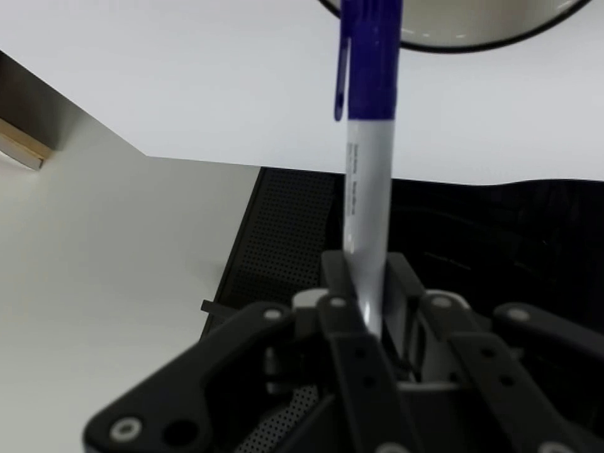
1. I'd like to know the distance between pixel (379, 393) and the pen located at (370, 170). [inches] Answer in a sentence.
In the real scene, pixel (379, 393) and the pen located at (370, 170) are separated by 3.1in, point to point.
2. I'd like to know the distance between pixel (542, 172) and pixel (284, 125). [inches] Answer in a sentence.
In the real scene, pixel (542, 172) and pixel (284, 125) are separated by 9.4in, point to point.
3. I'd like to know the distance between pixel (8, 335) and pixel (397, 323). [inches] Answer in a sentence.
In the real scene, pixel (8, 335) and pixel (397, 323) are separated by 46.3in, point to point.
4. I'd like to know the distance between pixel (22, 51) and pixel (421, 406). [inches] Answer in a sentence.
In the real scene, pixel (22, 51) and pixel (421, 406) are separated by 21.2in, point to point.
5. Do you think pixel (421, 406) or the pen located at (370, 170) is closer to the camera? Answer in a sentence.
Measured from the camera, the closer of pixel (421, 406) and the pen located at (370, 170) is pixel (421, 406).
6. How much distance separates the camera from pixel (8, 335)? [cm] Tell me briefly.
The distance from the camera to pixel (8, 335) is 105.4cm.
